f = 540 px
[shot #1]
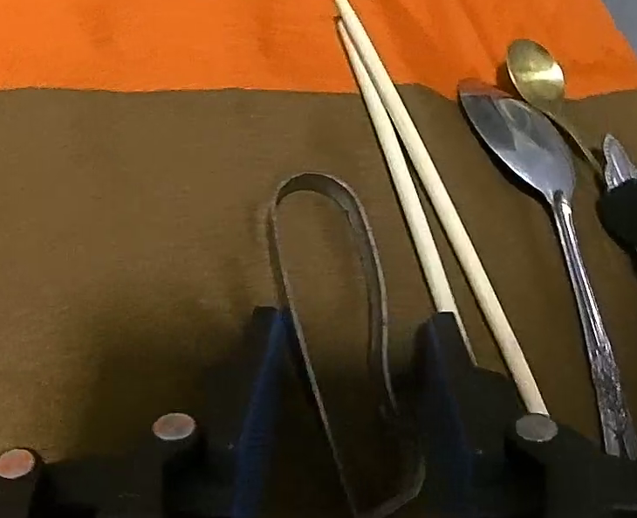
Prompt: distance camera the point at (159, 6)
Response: 14.9 cm

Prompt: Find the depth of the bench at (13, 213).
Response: 11.9 cm

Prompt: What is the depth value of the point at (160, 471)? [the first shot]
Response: 7.3 cm

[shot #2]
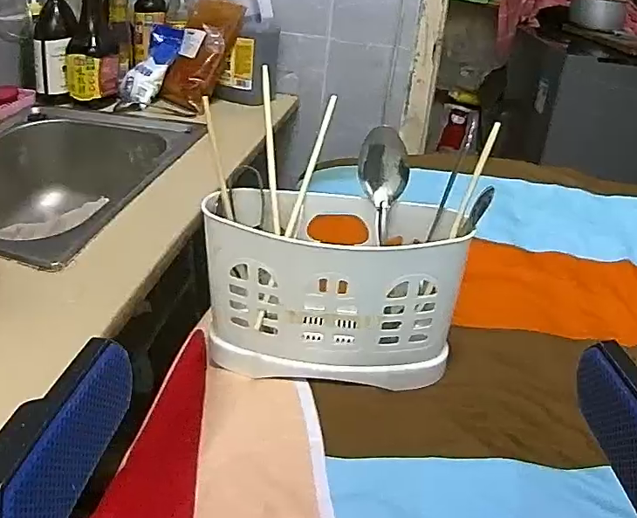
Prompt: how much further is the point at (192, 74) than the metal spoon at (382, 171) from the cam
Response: 49.0 cm

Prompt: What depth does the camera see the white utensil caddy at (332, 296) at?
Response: 35.6 cm

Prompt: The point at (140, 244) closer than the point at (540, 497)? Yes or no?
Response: No

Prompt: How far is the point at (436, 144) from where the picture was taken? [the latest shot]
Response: 201.4 cm

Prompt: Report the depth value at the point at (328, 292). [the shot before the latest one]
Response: 12.7 cm

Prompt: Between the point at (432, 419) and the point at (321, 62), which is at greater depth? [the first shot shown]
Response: The point at (321, 62)

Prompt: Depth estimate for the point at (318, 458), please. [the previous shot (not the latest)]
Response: 11.3 cm

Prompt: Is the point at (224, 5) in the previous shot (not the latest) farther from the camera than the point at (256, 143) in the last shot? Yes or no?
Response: No

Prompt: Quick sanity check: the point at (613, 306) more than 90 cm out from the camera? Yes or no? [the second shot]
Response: No

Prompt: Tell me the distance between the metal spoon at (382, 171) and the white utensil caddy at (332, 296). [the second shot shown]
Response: 9.4 cm

